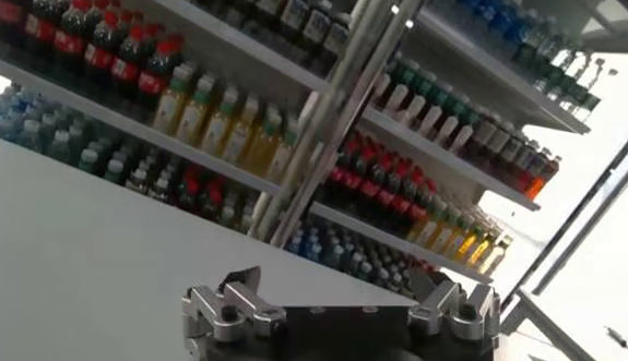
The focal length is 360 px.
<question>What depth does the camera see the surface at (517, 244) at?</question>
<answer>84.0 inches</answer>
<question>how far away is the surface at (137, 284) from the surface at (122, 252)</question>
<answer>2.1 inches</answer>
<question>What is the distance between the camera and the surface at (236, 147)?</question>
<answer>43.7 inches</answer>
